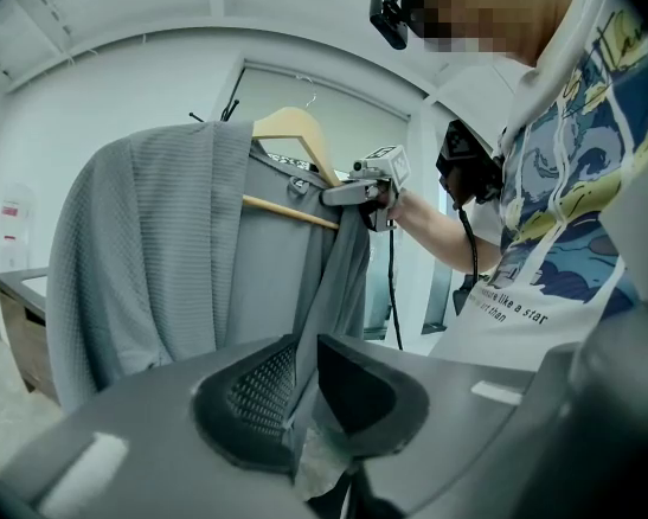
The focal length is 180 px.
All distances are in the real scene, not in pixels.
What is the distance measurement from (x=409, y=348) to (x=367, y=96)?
218.4 centimetres

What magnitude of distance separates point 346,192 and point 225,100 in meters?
1.356

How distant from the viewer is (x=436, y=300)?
1911 mm

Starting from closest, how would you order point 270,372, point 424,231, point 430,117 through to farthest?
point 270,372, point 424,231, point 430,117

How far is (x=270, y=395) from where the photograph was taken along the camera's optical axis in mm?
80

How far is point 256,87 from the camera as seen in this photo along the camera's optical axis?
94.8 centimetres

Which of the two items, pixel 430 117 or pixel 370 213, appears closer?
pixel 370 213

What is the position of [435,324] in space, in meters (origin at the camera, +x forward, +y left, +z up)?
(1.954, -1.349, -0.784)

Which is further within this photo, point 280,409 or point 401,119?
point 401,119

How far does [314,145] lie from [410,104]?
1.820 metres

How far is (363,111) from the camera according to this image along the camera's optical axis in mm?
1220

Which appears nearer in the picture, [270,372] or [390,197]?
[270,372]

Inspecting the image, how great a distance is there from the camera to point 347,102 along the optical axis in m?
1.172

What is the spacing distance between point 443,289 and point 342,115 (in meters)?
2.087

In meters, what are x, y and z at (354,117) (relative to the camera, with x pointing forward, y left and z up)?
(1.200, -0.270, 1.133)

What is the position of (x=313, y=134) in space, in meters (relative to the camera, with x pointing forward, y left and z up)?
(0.228, 0.013, 0.184)

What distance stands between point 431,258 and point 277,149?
4.653 feet

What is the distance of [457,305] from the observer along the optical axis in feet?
5.095

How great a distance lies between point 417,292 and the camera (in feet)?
4.351

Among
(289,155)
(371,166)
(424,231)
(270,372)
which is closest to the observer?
(270,372)

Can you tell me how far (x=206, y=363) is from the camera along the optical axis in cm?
6.3

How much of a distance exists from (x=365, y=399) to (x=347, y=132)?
1.536m

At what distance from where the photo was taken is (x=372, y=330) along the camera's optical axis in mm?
1693
